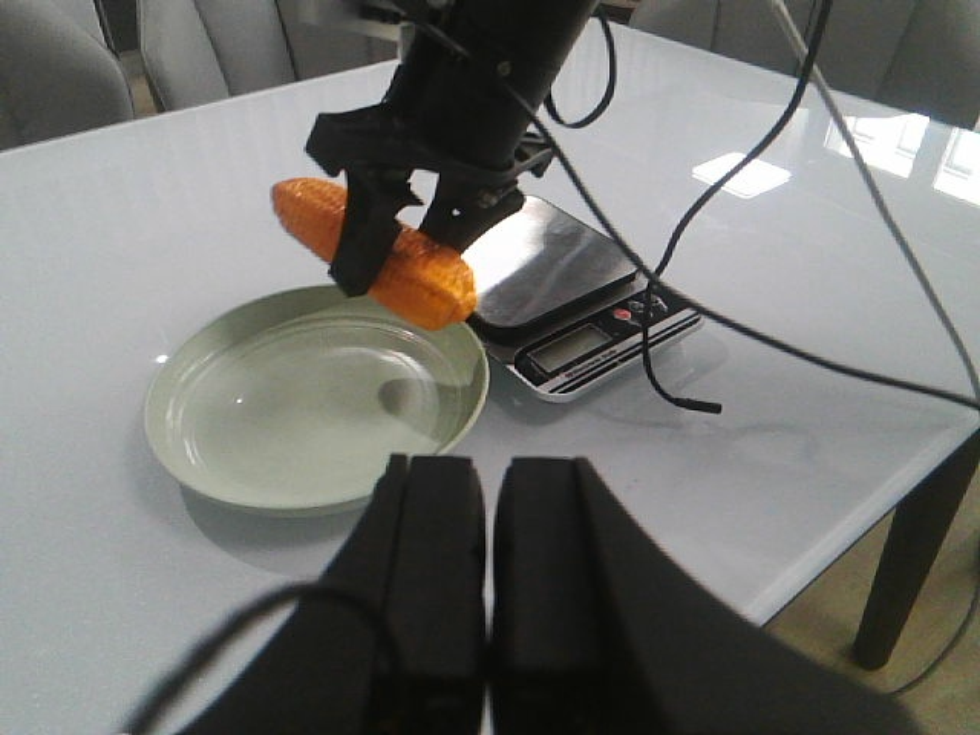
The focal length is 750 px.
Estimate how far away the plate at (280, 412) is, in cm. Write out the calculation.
Actual size ≈ 19.3 cm
Edges: (146, 400), (484, 400)
Size in pixels = 484 − 146 = 338 px
Depth = focal length × actual size ÷ size in pixels = 750 × 19.3 ÷ 338 = 42.8 cm
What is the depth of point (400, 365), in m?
0.486
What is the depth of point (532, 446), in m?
0.438
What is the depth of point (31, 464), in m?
0.429
